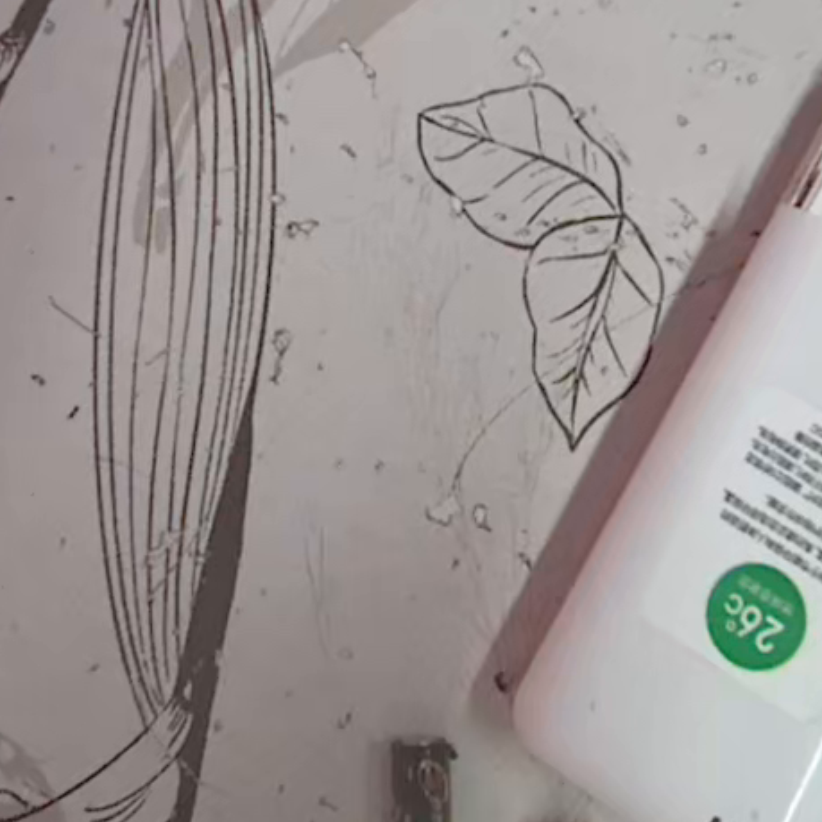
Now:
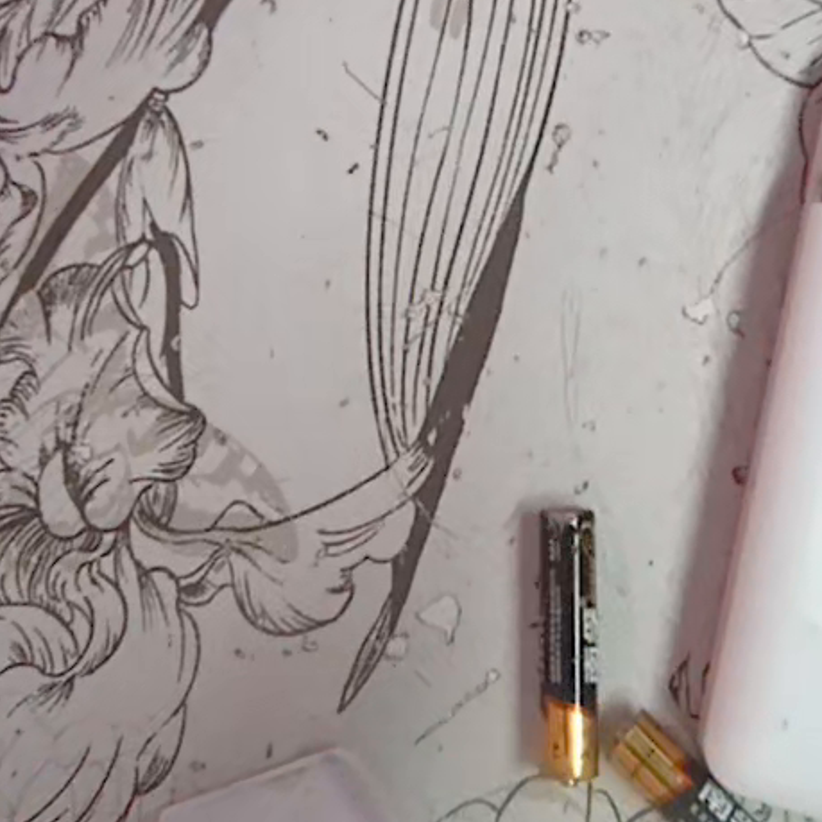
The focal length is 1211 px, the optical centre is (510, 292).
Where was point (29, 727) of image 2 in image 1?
out of view
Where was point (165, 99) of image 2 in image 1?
out of view
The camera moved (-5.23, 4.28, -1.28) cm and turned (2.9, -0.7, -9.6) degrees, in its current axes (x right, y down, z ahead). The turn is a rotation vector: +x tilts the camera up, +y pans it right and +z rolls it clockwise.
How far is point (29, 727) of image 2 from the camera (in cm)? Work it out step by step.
Match in image 1: out of view, so can't triangulate
Estimated depth ~ 22.4 cm
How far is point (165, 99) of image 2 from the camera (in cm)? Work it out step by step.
Match in image 1: out of view, so can't triangulate
Estimated depth ~ 25.2 cm
